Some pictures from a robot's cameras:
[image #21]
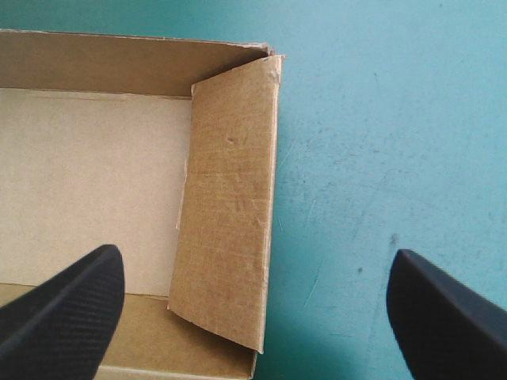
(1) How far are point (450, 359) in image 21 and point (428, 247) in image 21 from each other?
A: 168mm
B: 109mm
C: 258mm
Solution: C
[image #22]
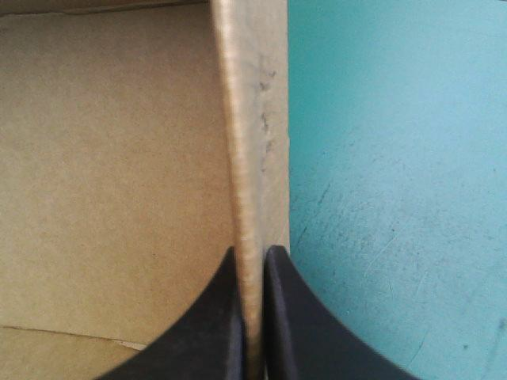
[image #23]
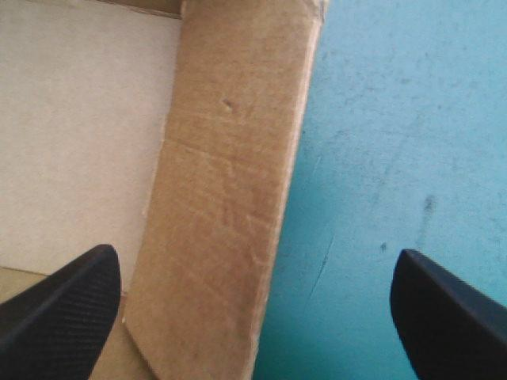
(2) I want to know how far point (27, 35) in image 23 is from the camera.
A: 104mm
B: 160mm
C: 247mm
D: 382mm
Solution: C
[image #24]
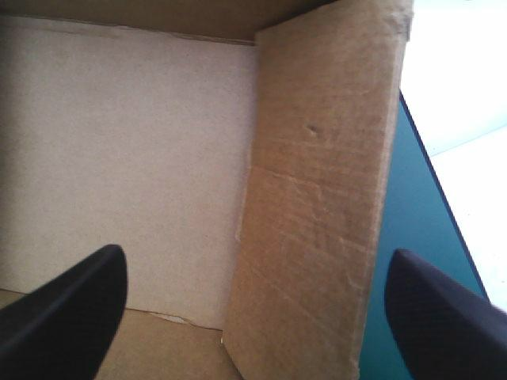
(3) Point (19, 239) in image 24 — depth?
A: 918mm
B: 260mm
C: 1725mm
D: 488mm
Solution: B
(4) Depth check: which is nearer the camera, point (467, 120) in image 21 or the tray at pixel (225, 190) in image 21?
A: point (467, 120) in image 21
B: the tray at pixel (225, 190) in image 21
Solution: B
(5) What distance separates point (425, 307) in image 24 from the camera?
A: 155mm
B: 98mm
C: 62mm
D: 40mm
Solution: B
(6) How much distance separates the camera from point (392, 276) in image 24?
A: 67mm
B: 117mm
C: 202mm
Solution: B
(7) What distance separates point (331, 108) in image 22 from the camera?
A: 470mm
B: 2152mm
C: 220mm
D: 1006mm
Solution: A
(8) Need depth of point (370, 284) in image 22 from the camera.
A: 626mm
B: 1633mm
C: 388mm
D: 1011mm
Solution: C
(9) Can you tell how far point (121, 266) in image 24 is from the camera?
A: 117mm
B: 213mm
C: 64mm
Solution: A
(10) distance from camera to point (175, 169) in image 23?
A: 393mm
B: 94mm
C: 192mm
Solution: C
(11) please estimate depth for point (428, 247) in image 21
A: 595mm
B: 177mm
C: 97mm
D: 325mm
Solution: D
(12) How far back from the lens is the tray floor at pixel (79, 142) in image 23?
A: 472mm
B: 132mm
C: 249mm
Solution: C
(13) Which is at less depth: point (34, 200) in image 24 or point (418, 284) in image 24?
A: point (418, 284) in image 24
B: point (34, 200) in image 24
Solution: A
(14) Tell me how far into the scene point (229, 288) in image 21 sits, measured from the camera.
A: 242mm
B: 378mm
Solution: A
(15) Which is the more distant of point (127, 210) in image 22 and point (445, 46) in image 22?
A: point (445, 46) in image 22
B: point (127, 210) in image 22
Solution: A
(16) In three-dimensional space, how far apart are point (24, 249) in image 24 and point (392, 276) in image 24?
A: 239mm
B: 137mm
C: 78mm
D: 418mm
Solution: A
